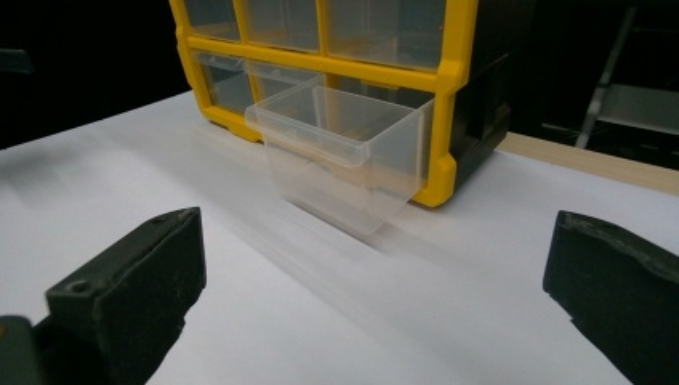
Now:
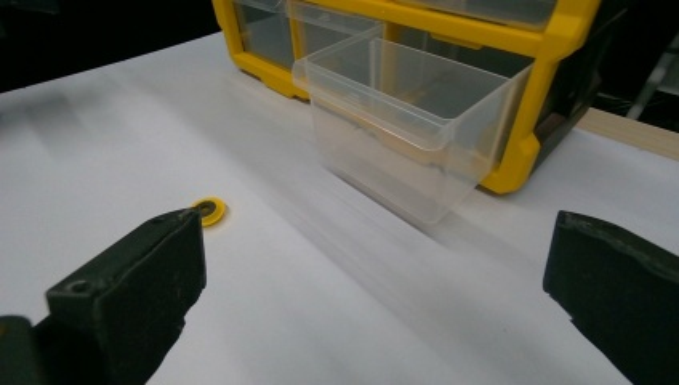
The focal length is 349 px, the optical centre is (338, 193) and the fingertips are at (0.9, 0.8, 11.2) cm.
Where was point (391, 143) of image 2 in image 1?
[337, 172]
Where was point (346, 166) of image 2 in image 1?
[300, 194]
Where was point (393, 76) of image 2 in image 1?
[337, 117]
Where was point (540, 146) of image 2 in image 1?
[457, 163]
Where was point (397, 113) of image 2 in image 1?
[327, 141]
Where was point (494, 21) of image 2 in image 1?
[404, 67]
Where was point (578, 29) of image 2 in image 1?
[460, 70]
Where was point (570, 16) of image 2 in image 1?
[452, 61]
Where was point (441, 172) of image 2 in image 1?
[369, 188]
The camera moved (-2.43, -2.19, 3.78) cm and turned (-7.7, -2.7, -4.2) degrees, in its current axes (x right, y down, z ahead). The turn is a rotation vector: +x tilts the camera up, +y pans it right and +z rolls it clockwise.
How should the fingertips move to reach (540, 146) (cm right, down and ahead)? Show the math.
Same point in image 1: (457, 163)
Lens distortion: small
With the camera's turn undone = (457, 163) rotated by (7.7, 2.7, 4.2) degrees = (482, 124)
Shift in x = 482 − 540 = -58 px
Pixels from centre = 482 − 338 = 144 px
Depth = (focal length × move right − pixels from centre × move ahead) / shift = (349 × (-2.43) − 144 × 3.78) / (-58) = (-848.07 − 544.32) / (-58) = -1392.39 / (-58) = 24.0 cm
Right of the camera ≈ 14.1 cm
Down from the camera ≈ -3.2 cm
Offset = (right, down, depth) − fingertips = (14.1, -3.2, 24.0) − (0.9, 0.8, 11.2) = (13.2, -4.0, 12.8) cm
Would the fingertips close on that exact spot? no
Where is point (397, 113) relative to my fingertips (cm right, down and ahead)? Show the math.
Same point in image 1: (327, 141)
Lens distortion: small
With the camera's turn undone = (327, 141) rotated by (7.7, 2.7, 4.2) degrees = (349, 92)
Shift in x = 349 − 397 = -48 px
Pixels from centre = 349 − 338 = 11 px
Depth = (focal length × move right − pixels from centre × move ahead) / shift = (349 × (-2.43) − 11 × 3.78) / (-48) = (-848.07 − 41.58) / (-48) = -889.65 / (-48) = 18.5 cm
Right of the camera = (x − centre x) × depth / focal length = (397 − 338) × 18.5 / 349 = 3.1 cm
Down from the camera = (y − centre y) × depth / focal length = (113 − 193) × 18.5 / 349 = -4.2 cm
Offset = (right, down, depth) − fingertips = (3.1, -4.2, 18.5) − (0.9, 0.8, 11.2) = (2.2, -5.0, 7.3) cm
Would the fingertips close on that exact spot? no
